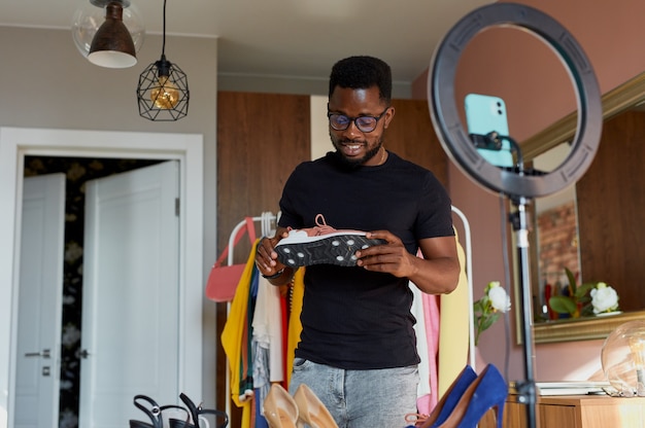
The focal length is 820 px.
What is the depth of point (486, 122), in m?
1.05
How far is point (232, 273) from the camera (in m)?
3.58
